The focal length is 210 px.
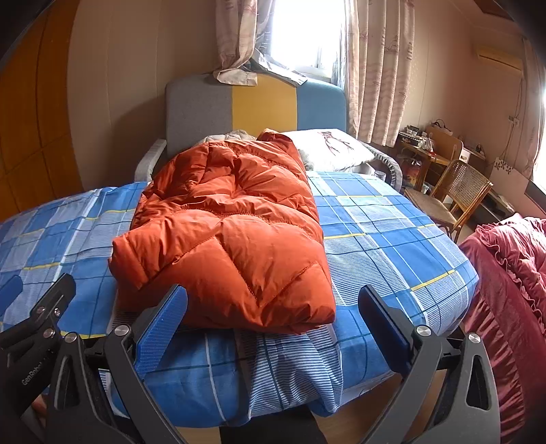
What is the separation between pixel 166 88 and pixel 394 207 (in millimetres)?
1193

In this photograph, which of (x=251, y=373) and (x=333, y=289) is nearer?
(x=251, y=373)

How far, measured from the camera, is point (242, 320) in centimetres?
16.7

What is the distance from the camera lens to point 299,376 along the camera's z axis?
0.629 ft

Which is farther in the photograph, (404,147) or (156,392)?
(404,147)

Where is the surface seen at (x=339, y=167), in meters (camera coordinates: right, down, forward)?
(0.293, -0.267, 0.872)

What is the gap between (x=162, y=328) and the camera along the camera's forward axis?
3.16 inches

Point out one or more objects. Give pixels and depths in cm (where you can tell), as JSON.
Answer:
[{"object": "jacket", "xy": [232, 232], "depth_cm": 19.0}, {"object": "dark red ruffled cover", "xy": [512, 273]}, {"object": "bed", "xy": [392, 239], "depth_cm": 40.4}, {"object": "wicker chair", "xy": [457, 191]}]

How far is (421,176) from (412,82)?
928mm

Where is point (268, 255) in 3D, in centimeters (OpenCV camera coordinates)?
(-0.3, 2.4, 18.6)

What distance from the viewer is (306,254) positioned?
0.671 feet

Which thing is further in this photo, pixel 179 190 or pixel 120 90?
pixel 120 90

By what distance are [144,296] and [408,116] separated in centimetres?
226.8

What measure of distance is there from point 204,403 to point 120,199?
0.48 m

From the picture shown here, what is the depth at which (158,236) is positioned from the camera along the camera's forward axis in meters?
0.16

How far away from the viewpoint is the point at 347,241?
1.265 feet

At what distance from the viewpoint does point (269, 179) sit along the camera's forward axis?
0.28 metres

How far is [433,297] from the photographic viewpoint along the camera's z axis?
278 mm
